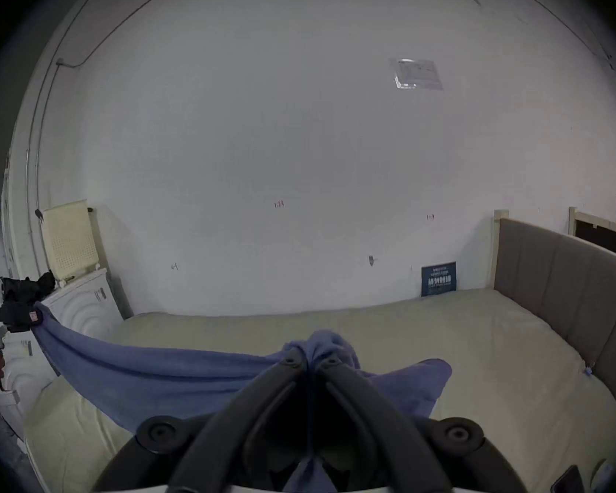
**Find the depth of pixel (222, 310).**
38.7 inches

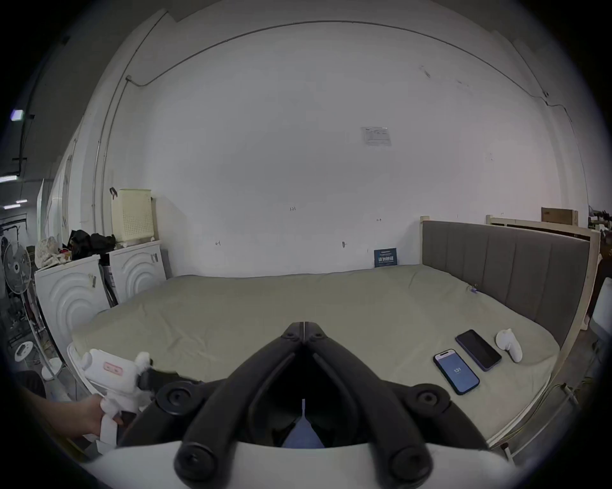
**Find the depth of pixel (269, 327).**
23.8 inches

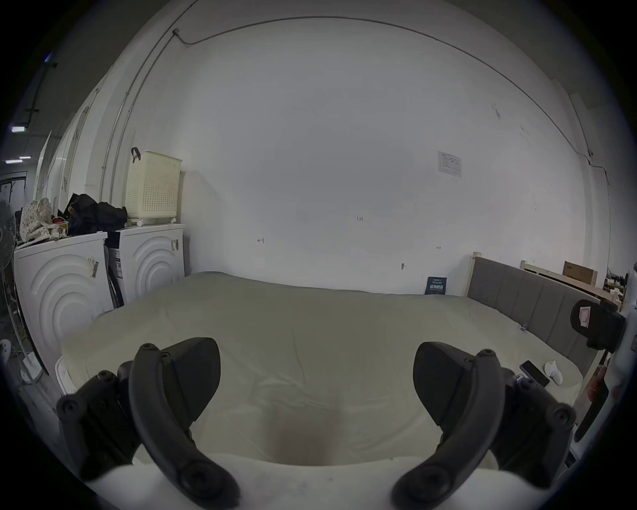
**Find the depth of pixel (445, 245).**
46.2 inches

